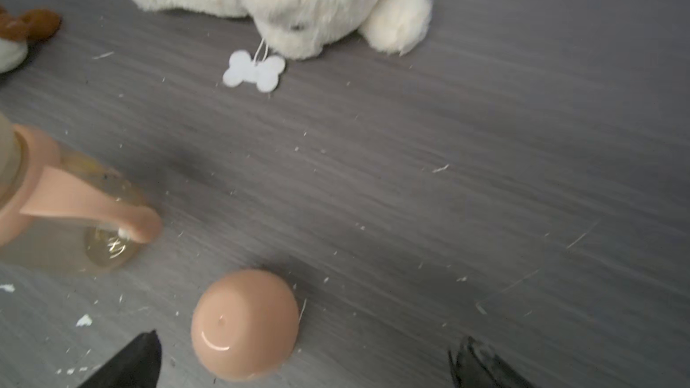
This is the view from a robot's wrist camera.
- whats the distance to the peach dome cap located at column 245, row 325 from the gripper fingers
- Around 6.9 centimeters to the peach dome cap located at column 245, row 325.
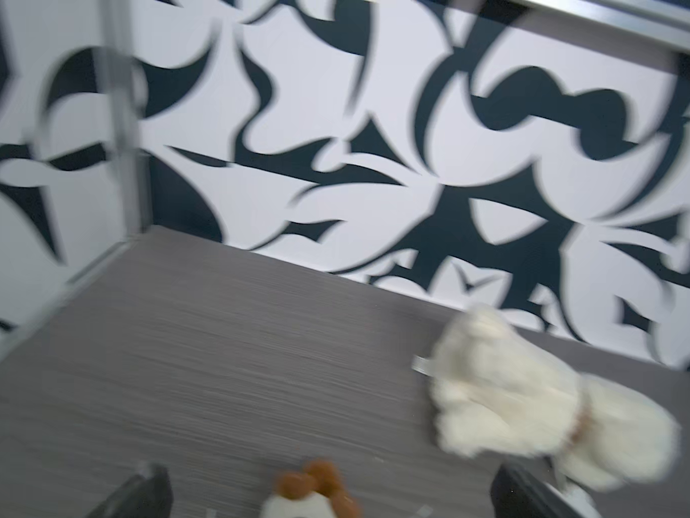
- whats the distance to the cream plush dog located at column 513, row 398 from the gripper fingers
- Around 31.9 centimeters to the cream plush dog located at column 513, row 398.
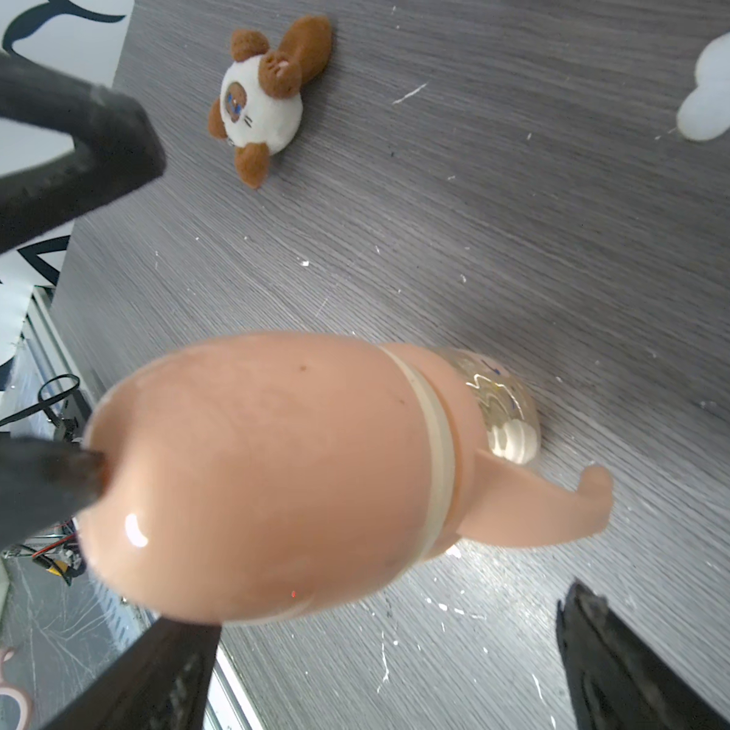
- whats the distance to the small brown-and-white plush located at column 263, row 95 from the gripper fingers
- Around 28.9 centimeters to the small brown-and-white plush located at column 263, row 95.
